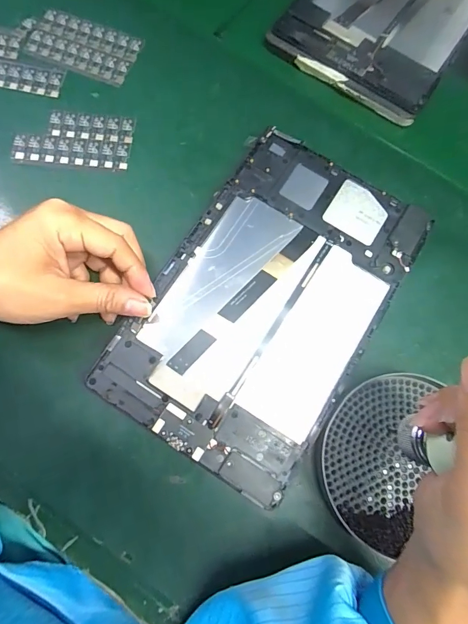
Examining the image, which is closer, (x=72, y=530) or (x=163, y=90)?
(x=72, y=530)

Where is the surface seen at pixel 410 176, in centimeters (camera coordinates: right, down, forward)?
(15.1, -11.6, 32.2)

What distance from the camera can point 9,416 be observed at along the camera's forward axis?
261mm

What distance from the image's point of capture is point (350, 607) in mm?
173

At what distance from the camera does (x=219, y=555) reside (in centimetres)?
24.6

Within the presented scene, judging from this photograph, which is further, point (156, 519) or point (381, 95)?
point (381, 95)

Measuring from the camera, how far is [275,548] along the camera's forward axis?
0.805 feet

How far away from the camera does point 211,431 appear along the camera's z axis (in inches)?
9.71

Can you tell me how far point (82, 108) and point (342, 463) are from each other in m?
0.346

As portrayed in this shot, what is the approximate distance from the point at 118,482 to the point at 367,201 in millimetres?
271

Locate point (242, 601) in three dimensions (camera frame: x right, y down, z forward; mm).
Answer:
(4, 153, 199)

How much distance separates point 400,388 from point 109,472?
20.8cm

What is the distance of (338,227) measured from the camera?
28.3 centimetres

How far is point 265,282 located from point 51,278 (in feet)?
0.459

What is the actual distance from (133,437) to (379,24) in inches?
16.00

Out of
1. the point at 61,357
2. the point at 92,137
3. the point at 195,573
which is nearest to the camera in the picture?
the point at 195,573

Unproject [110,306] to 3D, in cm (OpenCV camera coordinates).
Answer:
(-7.9, -0.4, 24.2)

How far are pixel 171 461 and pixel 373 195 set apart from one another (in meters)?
0.247

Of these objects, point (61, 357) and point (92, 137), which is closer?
point (61, 357)

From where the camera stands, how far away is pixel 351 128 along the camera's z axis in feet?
1.097

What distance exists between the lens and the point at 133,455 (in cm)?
25.8

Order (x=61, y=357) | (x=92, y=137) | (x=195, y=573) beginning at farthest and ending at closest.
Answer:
(x=92, y=137) > (x=61, y=357) > (x=195, y=573)

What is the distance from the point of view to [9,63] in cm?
32.6
